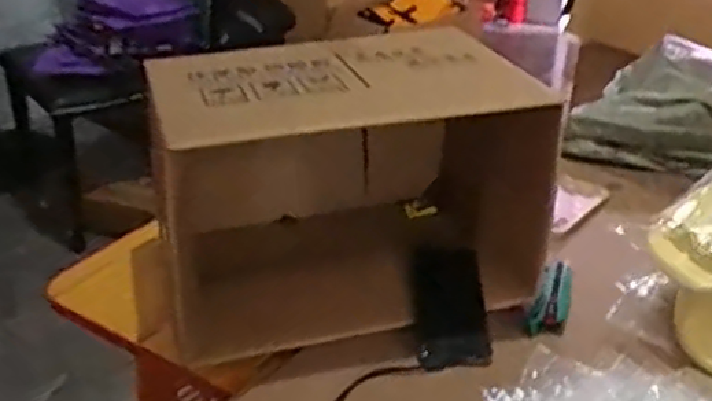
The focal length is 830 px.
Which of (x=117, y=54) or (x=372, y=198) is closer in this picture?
(x=372, y=198)

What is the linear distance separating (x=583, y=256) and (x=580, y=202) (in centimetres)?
12.1

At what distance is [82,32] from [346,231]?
1390mm

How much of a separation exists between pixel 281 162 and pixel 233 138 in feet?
0.809

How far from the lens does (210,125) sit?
2.457ft

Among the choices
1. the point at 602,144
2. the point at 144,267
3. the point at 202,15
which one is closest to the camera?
the point at 144,267

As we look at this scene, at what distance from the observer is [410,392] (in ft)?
2.672

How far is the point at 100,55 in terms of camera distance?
2.074 metres

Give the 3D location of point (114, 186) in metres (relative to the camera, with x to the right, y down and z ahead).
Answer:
(-0.758, -0.045, 2.577)

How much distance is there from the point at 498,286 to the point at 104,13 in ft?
5.041

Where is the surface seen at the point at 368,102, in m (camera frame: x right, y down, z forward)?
(0.012, -0.097, 0.818)

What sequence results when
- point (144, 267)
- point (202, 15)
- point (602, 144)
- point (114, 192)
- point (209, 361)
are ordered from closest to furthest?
point (209, 361), point (144, 267), point (602, 144), point (202, 15), point (114, 192)

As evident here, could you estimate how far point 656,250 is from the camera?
852 mm

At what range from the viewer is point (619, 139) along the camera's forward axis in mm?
1292

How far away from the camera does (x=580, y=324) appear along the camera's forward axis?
0.917 m

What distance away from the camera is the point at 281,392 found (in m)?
0.789

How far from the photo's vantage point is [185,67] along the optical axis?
927 mm

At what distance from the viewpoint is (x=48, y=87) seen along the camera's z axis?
2078 millimetres

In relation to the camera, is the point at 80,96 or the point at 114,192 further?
the point at 114,192

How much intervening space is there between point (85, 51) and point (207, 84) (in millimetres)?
1329

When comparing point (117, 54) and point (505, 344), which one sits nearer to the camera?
point (505, 344)

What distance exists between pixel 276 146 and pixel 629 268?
0.442 m

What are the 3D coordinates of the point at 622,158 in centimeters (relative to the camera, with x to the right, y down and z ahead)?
(41.3, -6.5, 129.0)
